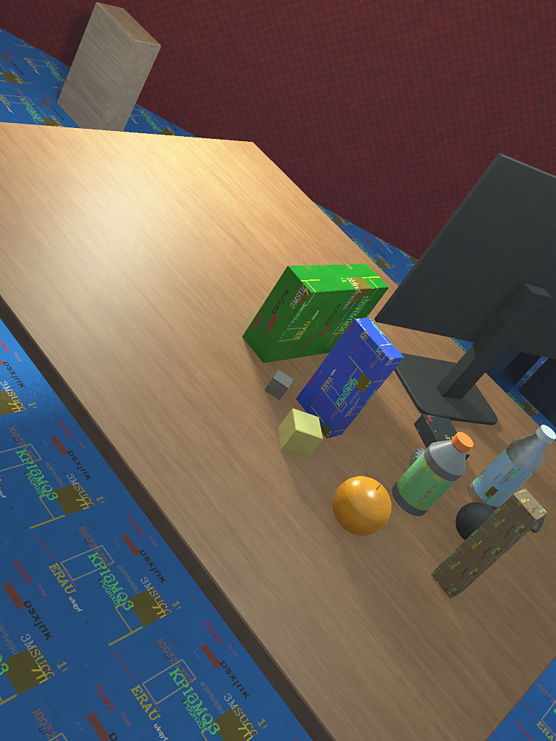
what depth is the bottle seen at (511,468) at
4.4 feet
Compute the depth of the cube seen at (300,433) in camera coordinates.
4.0 feet
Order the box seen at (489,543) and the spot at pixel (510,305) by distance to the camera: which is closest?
The box seen at (489,543)
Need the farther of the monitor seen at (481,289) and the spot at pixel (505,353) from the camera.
The spot at pixel (505,353)
